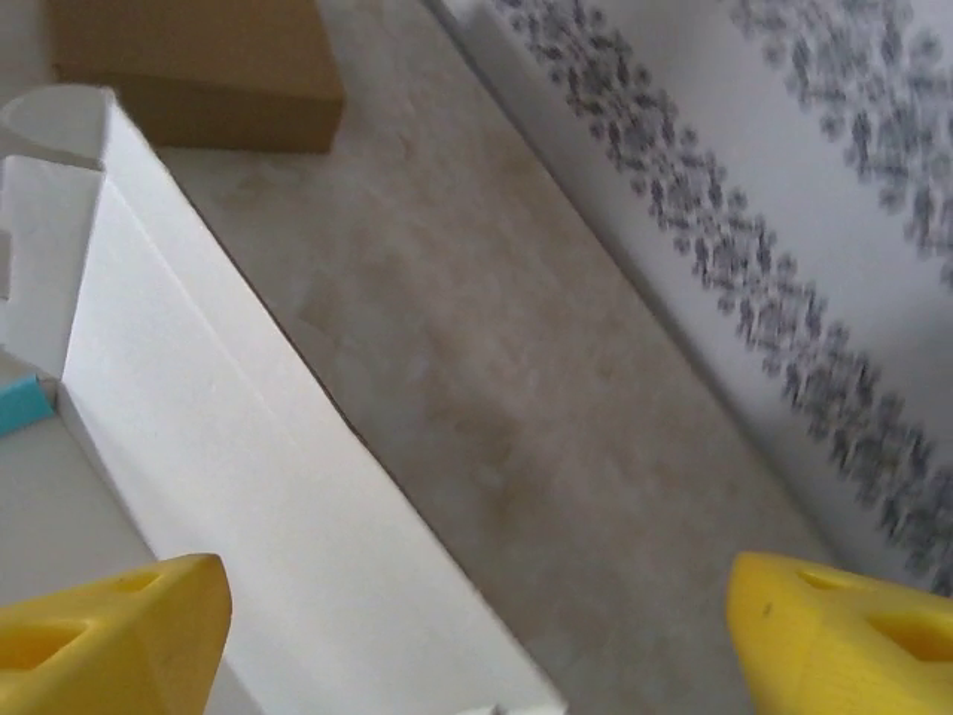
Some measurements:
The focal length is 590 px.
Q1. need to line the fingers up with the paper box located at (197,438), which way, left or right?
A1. Hmm, left.

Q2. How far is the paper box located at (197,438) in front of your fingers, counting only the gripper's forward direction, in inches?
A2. Roughly 4 in.

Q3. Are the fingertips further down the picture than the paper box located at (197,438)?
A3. Yes.

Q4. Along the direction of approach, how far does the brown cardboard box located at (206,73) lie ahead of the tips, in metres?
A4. Approximately 0.30 m.

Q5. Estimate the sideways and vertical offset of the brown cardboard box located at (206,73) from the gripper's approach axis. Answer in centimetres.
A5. Move the gripper 15 cm to the left and 8 cm up.

